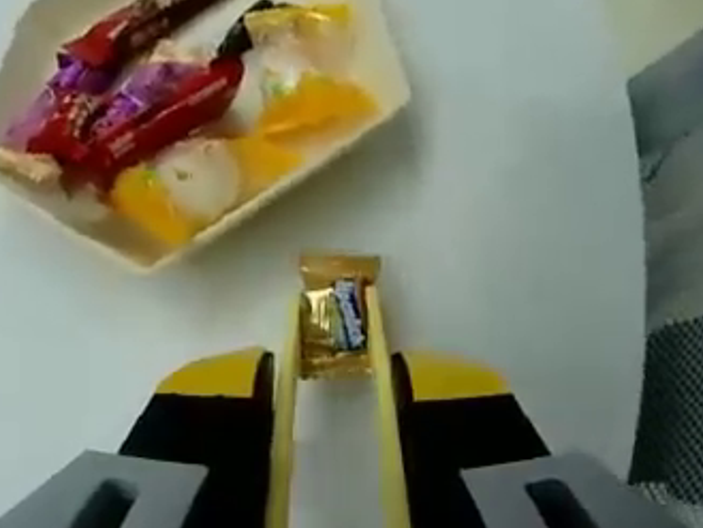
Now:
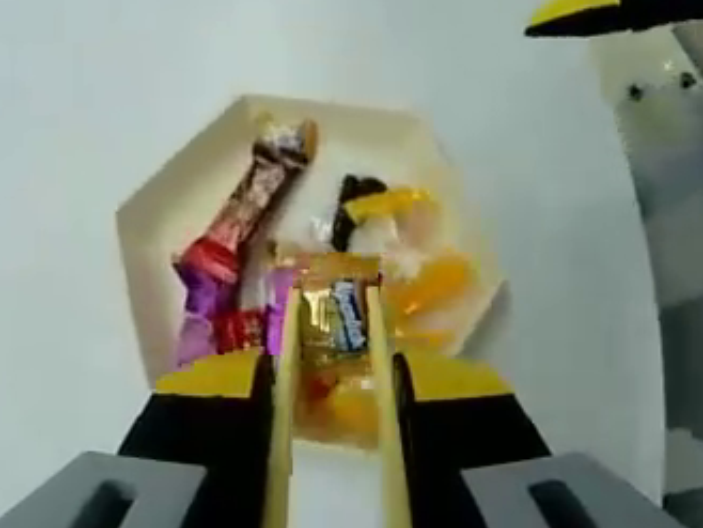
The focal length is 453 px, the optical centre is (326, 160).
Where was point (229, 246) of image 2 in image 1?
[109, 35]
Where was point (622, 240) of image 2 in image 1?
[606, 147]
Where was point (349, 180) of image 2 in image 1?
[263, 2]
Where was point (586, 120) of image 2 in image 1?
[577, 22]
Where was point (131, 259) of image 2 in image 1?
[21, 41]
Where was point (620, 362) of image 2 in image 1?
[583, 301]
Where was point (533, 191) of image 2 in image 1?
[490, 63]
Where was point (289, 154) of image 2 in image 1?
out of view
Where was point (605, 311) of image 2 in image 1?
[569, 222]
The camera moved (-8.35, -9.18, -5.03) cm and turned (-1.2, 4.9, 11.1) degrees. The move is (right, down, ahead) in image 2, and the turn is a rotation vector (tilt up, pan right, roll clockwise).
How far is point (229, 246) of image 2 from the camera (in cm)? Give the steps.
In image 1: (109, 35)
Lens distortion: too large to triangulate
Depth by eye ≈ 24.4 cm
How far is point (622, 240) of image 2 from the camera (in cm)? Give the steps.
In image 1: (606, 147)
Lens distortion: too large to triangulate
Depth by eye ≈ 26.1 cm
